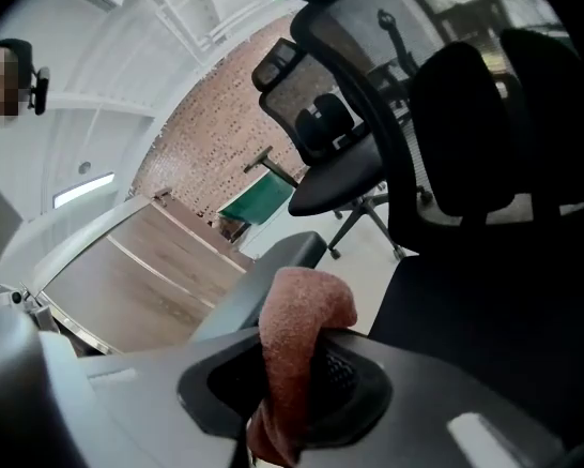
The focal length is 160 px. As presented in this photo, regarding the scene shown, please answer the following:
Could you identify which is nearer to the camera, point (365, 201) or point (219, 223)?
point (365, 201)

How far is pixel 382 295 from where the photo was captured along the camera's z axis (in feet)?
2.074

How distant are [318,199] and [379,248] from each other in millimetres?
445

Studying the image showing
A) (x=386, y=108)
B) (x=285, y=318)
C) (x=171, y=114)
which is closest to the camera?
(x=285, y=318)

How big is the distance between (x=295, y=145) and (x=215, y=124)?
7.474 feet

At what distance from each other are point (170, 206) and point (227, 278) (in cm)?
58.4

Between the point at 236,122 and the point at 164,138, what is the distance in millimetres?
1362

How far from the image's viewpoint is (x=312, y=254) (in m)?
0.145

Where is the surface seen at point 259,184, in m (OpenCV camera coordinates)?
(-0.487, -0.744, 2.362)

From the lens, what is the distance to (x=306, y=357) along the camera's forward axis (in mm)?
71

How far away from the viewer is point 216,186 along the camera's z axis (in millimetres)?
2755

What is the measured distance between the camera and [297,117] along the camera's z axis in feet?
2.765

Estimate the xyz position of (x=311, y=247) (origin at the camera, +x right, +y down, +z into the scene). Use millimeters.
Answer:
(18, 13, 147)

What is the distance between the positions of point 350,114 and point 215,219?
115.64 inches

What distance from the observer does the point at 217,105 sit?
2.173 m

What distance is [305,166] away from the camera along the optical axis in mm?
2871

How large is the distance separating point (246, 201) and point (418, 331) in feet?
8.053

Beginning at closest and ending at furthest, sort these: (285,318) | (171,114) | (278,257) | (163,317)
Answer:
(285,318)
(278,257)
(163,317)
(171,114)

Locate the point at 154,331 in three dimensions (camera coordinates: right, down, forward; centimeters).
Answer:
(-47.1, 32.4, 38.9)

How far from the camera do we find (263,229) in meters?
2.420

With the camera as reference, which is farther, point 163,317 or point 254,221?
point 254,221

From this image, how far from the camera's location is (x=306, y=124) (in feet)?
2.796

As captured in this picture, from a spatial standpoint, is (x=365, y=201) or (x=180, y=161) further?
(x=180, y=161)
